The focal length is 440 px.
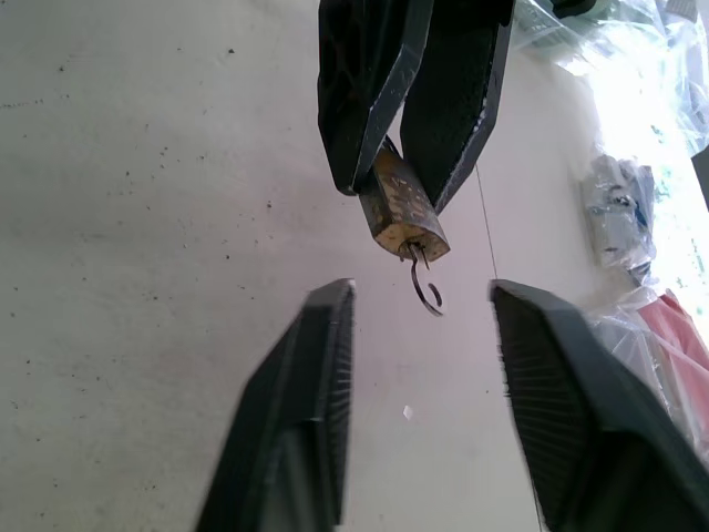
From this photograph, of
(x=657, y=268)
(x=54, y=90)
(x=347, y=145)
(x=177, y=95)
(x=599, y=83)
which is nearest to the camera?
(x=347, y=145)

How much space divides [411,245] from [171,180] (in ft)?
0.294

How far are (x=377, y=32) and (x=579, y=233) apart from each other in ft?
1.152

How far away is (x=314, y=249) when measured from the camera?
18.1 centimetres

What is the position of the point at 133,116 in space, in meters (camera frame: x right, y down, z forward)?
(-0.071, -0.049, 0.143)

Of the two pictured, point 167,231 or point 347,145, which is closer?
point 347,145

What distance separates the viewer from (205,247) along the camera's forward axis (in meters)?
0.148

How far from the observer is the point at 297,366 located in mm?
70

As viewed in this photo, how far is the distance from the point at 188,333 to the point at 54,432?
0.042 m

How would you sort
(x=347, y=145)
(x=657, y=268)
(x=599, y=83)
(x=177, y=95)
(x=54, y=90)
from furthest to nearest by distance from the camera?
(x=599, y=83) → (x=657, y=268) → (x=177, y=95) → (x=54, y=90) → (x=347, y=145)

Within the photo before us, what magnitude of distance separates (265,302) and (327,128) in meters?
0.077

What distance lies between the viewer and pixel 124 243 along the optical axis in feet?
0.426

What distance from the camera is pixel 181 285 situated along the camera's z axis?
0.138 meters

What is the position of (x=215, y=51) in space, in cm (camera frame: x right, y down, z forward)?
(-5.4, -8.7, 17.5)

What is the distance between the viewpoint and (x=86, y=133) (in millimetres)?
131

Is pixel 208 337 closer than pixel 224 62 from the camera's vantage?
Yes

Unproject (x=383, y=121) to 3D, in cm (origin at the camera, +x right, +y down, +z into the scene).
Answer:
(0.8, -3.2, 9.5)

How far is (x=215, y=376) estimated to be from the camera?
13.7 cm

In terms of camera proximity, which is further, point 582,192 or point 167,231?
point 582,192

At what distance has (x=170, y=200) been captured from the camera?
144 mm

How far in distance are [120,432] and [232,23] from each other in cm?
16.4

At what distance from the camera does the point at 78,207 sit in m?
0.124
